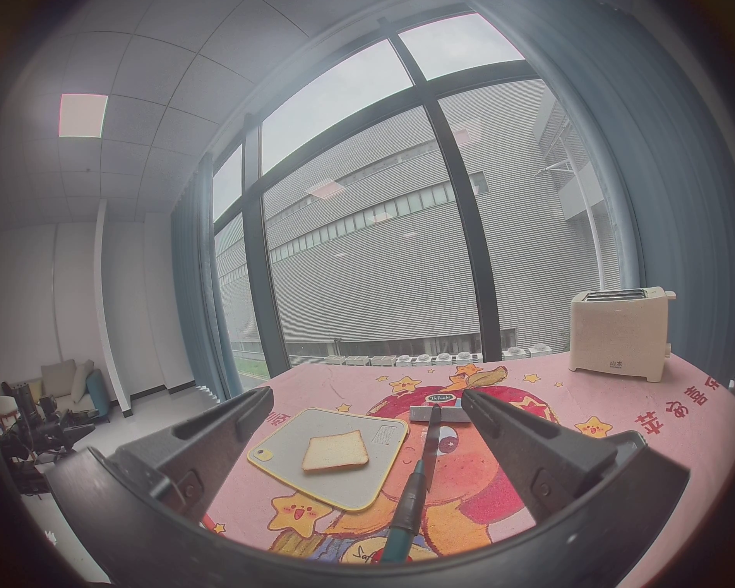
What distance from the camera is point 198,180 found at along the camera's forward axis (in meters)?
1.61

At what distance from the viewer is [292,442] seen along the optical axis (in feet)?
1.03

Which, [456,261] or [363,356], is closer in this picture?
[456,261]

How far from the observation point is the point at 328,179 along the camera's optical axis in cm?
114.6

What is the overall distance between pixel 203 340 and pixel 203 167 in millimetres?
1831

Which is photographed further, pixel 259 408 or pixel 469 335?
pixel 469 335

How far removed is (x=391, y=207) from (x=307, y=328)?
955 millimetres

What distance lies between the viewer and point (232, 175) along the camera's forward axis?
1.56m

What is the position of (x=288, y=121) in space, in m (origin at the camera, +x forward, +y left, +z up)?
(1.250, 0.637, 1.399)

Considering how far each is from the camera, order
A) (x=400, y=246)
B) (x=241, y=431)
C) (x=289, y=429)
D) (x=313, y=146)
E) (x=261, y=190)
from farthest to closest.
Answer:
(x=261, y=190)
(x=313, y=146)
(x=400, y=246)
(x=289, y=429)
(x=241, y=431)

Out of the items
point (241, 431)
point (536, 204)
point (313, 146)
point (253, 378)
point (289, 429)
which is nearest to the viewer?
point (241, 431)

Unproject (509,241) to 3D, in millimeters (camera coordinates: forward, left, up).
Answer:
(721, -597, 220)

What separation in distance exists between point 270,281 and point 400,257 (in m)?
1.02

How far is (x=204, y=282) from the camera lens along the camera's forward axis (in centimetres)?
156.2

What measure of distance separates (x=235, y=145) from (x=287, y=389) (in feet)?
7.70

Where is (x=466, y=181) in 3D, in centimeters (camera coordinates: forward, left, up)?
(67.5, -38.6, 43.8)

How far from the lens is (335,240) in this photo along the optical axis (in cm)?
117.0

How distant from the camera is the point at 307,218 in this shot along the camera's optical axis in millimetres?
1256

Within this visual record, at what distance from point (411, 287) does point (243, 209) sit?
1.41 m

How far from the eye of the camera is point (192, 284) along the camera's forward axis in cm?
172.8

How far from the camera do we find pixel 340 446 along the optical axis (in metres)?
0.28

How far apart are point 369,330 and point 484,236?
0.76m

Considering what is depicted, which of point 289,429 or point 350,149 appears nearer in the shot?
point 289,429
